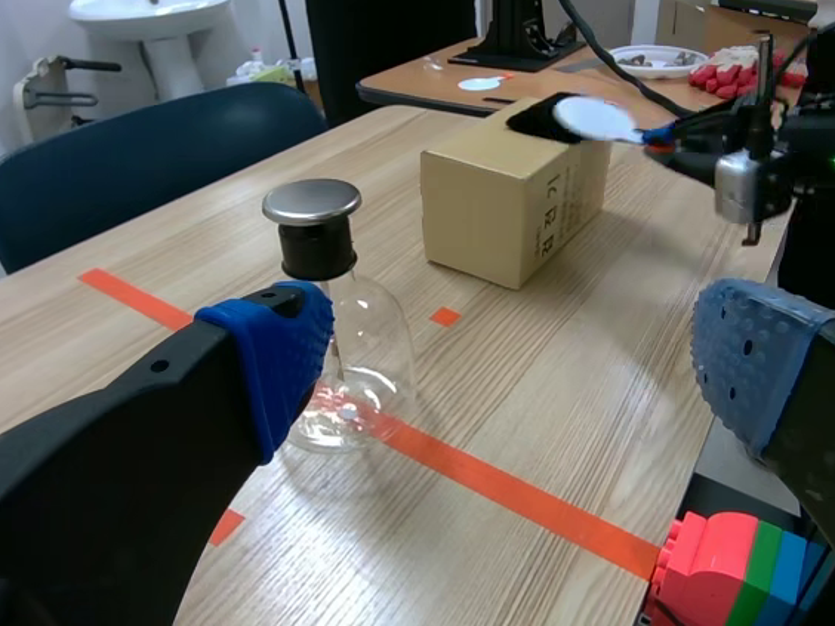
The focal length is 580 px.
Q: Looking at the picture, what's the actual width of the box at (507,193) (cm)? Number only.
A: 14.7
Q: Can you tell how far the box at (507,193) is from the camera (cm)? Number only.
A: 44.1
